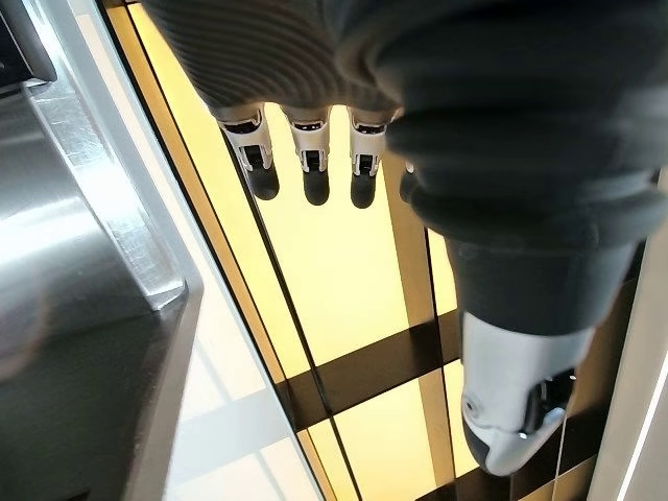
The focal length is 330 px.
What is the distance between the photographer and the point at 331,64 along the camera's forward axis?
74mm

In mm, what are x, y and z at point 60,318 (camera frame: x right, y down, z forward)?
(-267, 47, 311)

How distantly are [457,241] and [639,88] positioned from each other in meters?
0.032

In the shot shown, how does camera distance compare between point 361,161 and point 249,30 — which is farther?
point 361,161

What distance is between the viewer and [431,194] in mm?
61

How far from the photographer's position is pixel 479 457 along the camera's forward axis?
8.9 cm

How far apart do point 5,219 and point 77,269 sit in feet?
0.208

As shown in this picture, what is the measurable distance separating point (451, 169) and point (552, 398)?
0.055 m

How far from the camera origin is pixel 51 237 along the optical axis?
284 millimetres

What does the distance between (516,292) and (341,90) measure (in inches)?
2.50

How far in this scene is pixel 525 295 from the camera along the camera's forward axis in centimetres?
6.0

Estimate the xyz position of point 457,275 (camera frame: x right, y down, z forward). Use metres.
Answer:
(0.024, 0.001, 0.068)

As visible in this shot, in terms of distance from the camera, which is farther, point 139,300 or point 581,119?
point 139,300

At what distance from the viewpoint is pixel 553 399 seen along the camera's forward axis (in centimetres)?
7.2

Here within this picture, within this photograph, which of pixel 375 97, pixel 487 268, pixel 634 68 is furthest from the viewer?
pixel 375 97

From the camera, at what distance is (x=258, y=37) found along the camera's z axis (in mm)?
67

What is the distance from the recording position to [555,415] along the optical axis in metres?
0.075

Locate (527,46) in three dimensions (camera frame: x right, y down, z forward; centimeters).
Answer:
(2.4, -2.8, 4.2)

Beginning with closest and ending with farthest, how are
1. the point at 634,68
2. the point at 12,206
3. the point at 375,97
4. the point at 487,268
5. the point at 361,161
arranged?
1. the point at 634,68
2. the point at 487,268
3. the point at 375,97
4. the point at 361,161
5. the point at 12,206

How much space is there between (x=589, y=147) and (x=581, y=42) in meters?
0.014

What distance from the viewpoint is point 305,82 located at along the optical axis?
0.264ft

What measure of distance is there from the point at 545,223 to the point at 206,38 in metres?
0.076

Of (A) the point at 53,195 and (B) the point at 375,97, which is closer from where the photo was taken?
(B) the point at 375,97
